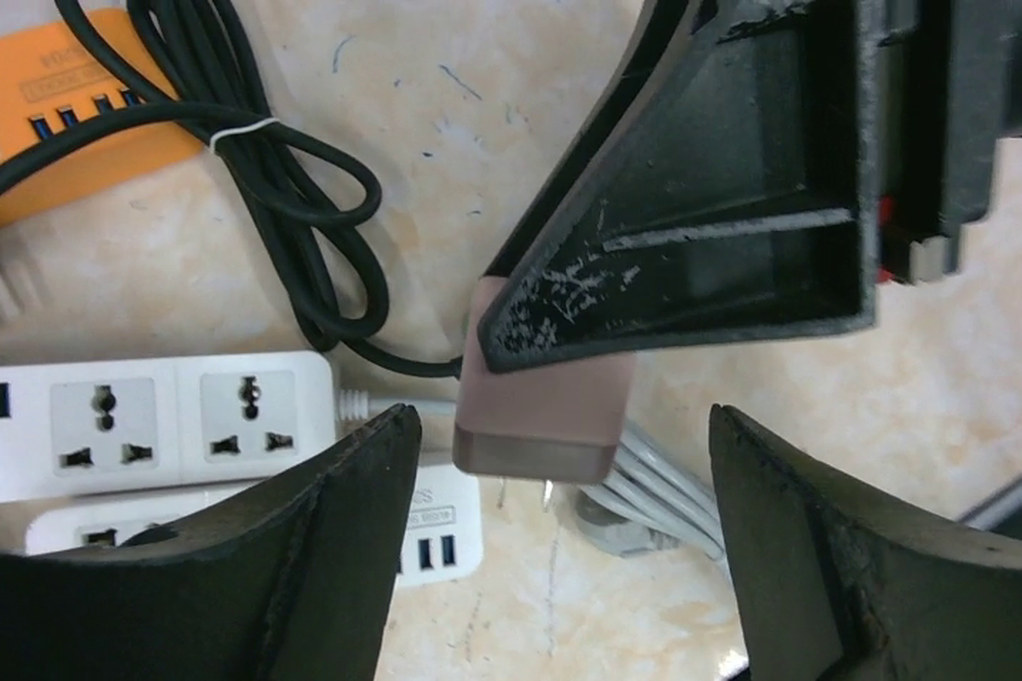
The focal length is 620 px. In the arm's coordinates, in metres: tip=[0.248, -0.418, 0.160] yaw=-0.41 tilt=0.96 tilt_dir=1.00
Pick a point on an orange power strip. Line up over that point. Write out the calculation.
Orange power strip: at (30, 84)
Spot straight below the gripper: (563, 421)
Error right in the picture: about -0.173 m
Error up in the picture: about 0.117 m
Picture right, in the arm's axes = (cos(yaw), sin(yaw)) = (cos(-0.41), sin(-0.41)) = (0.917, -0.399)
Picture up, in the arm's axes = (-sin(yaw), cos(yaw)) = (0.399, 0.917)
Move = error right * picture right + error up * picture up = -0.173 * (0.917, -0.399) + 0.117 * (0.399, 0.917) = (-0.112, 0.176) m
New position = tip + move = (0.248, -0.418) + (-0.112, 0.176) = (0.136, -0.242) m
Distance to move = sqrt((-0.112)^2 + 0.176^2) = 0.209 m
Lined up already (within 0.02 m)? 0.209 >= 0.02, so no
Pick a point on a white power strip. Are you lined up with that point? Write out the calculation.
White power strip: at (110, 426)
Spot straight below the gripper: (563, 421)
Error right in the picture: about -0.146 m
Error up in the picture: about -0.007 m
Picture right, in the arm's axes = (cos(yaw), sin(yaw)) = (cos(-0.41), sin(-0.41)) = (0.917, -0.399)
Picture up, in the arm's axes = (-sin(yaw), cos(yaw)) = (0.399, 0.917)
Move = error right * picture right + error up * picture up = -0.146 * (0.917, -0.399) + (-0.007) * (0.399, 0.917) = (-0.137, 0.052) m
New position = tip + move = (0.248, -0.418) + (-0.137, 0.052) = (0.111, -0.366) m
Distance to move = sqrt((-0.137)^2 + 0.052^2) = 0.147 m
Lined up (within 0.02 m)? 0.147 >= 0.02, so no
